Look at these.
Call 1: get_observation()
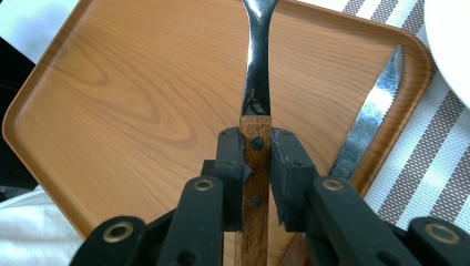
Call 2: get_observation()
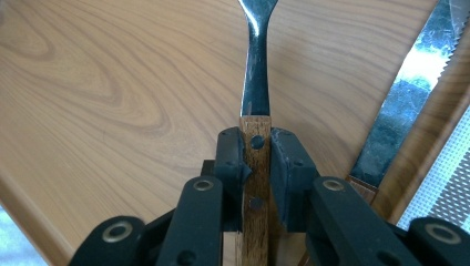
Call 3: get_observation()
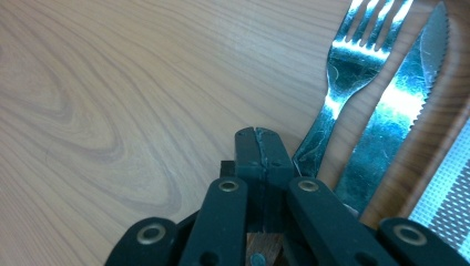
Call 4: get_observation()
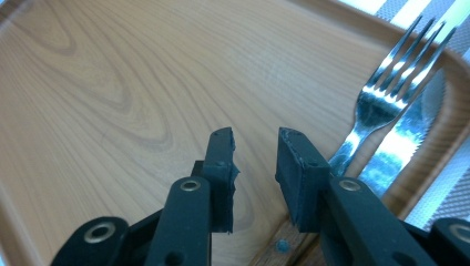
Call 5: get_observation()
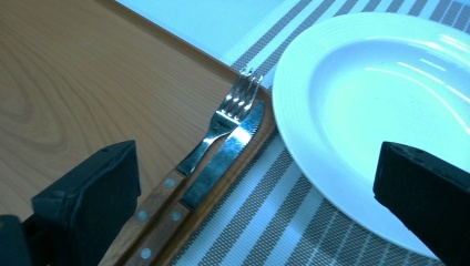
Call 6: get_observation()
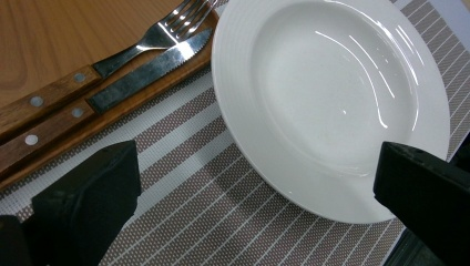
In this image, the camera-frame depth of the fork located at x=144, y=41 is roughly 7.0 inches.
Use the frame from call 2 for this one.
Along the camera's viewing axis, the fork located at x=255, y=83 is 3.5 inches out.
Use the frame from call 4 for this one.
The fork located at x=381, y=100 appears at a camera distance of 5.4 inches.
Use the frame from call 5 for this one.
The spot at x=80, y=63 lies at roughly 9.2 inches from the camera.
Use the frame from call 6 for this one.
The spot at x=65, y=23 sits 6.6 inches from the camera.
